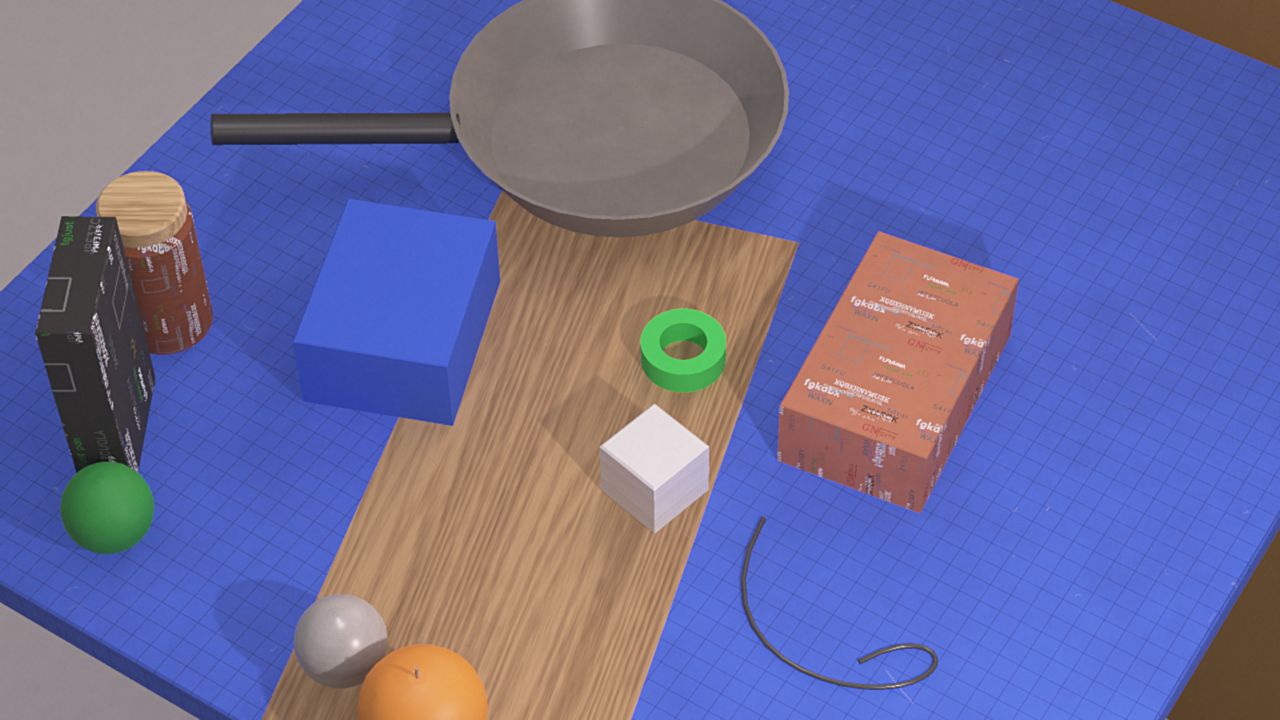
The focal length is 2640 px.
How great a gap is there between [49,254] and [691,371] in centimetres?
46.3

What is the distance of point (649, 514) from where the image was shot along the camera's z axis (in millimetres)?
1670

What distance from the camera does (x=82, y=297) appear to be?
63.00 inches

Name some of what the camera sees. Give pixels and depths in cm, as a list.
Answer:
- pan [588,111]: 191.5 cm

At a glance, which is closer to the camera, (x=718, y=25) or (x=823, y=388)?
(x=823, y=388)

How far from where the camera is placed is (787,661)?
1.618 m

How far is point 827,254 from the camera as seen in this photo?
6.006 feet

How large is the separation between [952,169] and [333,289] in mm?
457

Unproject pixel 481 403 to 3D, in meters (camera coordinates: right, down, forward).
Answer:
(-0.105, 0.029, 1.751)

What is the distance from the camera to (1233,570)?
1.660 meters

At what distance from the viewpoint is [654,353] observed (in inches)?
68.96

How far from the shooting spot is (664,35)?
1951 millimetres

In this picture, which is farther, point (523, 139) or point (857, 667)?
point (523, 139)

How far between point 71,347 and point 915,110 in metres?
0.655

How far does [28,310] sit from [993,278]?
65.4 centimetres

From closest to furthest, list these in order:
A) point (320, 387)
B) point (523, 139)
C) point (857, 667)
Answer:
point (857, 667) → point (320, 387) → point (523, 139)

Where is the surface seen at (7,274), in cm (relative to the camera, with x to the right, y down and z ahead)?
(-71.3, -9.6, 298.1)

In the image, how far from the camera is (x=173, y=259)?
1709mm
